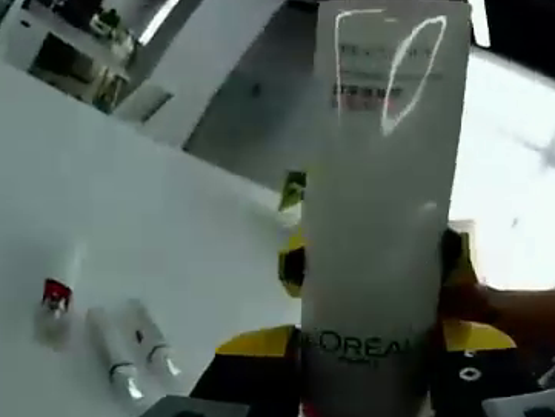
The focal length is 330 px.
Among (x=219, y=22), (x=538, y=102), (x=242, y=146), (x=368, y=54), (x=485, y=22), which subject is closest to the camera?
(x=368, y=54)

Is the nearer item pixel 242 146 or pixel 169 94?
pixel 169 94

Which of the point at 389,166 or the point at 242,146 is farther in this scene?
the point at 242,146

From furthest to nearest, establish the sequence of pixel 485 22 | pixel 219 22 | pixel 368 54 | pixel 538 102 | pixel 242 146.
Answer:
pixel 242 146, pixel 219 22, pixel 538 102, pixel 485 22, pixel 368 54

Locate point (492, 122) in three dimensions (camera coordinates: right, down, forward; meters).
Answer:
(1.696, -0.682, 2.128)

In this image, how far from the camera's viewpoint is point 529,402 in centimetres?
4.7

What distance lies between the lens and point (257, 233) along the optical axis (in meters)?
1.010

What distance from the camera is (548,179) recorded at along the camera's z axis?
1788 millimetres

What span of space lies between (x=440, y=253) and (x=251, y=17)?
3206 mm

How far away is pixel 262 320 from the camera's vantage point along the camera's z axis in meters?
0.566

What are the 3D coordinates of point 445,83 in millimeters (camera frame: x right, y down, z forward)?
(44, -34, 75)

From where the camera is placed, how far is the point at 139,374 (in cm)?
30.7

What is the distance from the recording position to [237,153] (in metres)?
3.417

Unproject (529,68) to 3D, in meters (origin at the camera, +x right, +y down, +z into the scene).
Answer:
(2.080, -1.188, 1.961)

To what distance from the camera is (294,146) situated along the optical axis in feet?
10.005

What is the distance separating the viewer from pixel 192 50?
2.628m

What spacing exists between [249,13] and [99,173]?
265.2 centimetres

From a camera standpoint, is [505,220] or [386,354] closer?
[386,354]

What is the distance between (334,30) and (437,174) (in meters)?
0.052

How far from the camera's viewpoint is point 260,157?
3234 millimetres

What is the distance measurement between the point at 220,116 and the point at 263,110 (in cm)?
62.1

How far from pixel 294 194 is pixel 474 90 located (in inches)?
82.76

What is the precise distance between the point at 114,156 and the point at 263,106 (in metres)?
2.728
